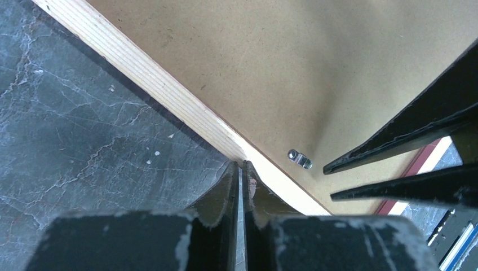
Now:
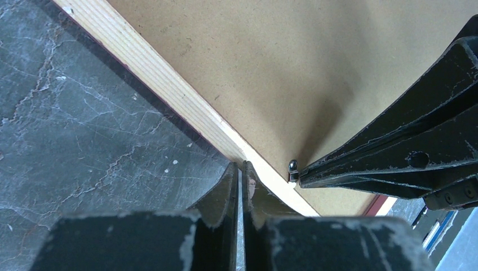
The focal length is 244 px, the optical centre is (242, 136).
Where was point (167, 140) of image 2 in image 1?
[147, 131]
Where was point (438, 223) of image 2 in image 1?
[471, 225]
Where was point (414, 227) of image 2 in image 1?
[439, 228]
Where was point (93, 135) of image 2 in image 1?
[73, 126]
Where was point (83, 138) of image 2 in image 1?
[63, 129]
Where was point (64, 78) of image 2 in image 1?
[41, 71]
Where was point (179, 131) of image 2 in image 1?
[159, 122]
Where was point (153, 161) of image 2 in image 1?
[134, 152]
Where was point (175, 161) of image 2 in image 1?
[156, 152]
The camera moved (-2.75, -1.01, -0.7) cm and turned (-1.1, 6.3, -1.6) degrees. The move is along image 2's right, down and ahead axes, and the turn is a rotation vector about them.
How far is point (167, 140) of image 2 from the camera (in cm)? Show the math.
In image 1: (147, 131)
Lens distortion: small
Without the rotation = (147, 131) rotated by (1.1, -6.3, 1.6) degrees = (115, 123)
Parallax in x = 115 − 167 = -52 px
Pixels from centre = 115 − 242 = -127 px
Depth = (focal length × move right − pixels from centre × move ahead) ÷ parallax = (244 × (-2.75) − (-127) × (-0.7)) ÷ (-52) = (-671 − 88.9) ÷ (-52) = -759.9 ÷ (-52) = 14.6 cm
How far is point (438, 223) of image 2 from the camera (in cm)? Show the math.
In image 1: (471, 225)
Lens distortion: small
Without the rotation = (471, 225) rotated by (1.1, -6.3, 1.6) degrees = (422, 218)
Parallax in x = 422 − 438 = -16 px
Pixels from centre = 422 − 242 = 180 px
Depth = (focal length × move right − pixels from centre × move ahead) ÷ parallax = (244 × (-2.75) − 180 × (-0.7)) ÷ (-16) = (-671 − (-126)) ÷ (-16) = -545 ÷ (-16) = 34.1 cm
